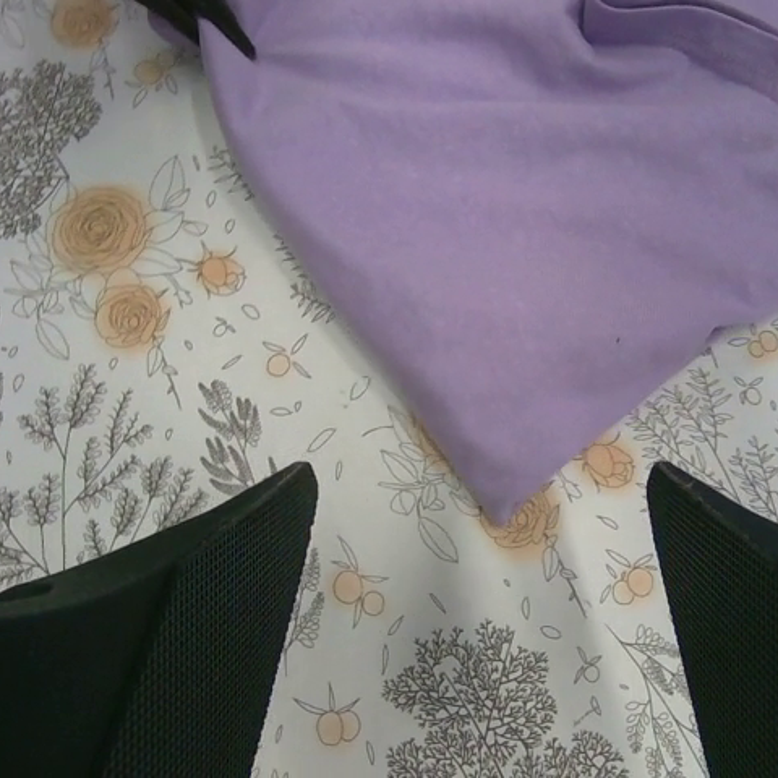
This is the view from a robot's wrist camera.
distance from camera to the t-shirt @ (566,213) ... 25.4 centimetres.
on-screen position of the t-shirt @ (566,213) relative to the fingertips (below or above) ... Above.
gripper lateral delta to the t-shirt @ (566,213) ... Right: 3.3 centimetres.
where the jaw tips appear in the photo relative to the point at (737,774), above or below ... Above.
